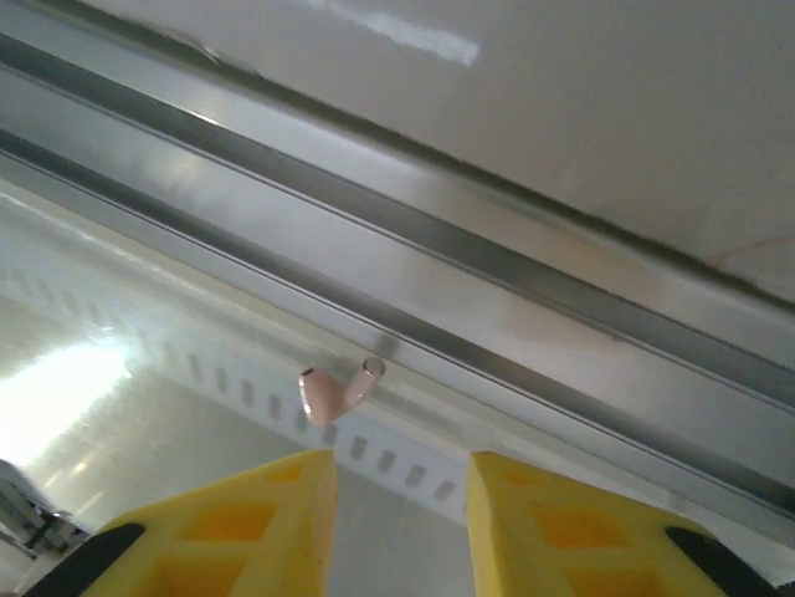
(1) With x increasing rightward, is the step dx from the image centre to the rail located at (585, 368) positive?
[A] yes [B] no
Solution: A
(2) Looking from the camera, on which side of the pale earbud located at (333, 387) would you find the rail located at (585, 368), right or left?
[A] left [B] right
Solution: B
